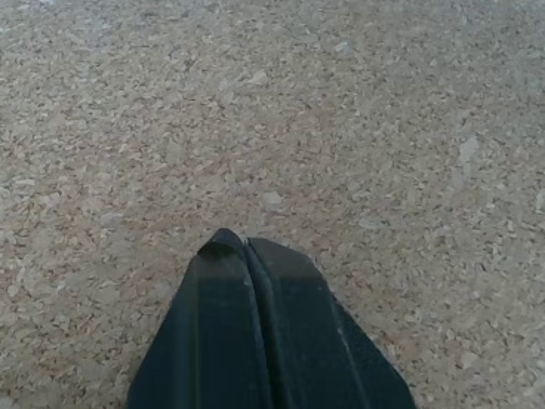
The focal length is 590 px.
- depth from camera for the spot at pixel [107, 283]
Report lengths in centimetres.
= 10.2
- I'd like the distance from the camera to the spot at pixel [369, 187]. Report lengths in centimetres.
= 12.5
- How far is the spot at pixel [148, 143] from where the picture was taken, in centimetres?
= 12.3
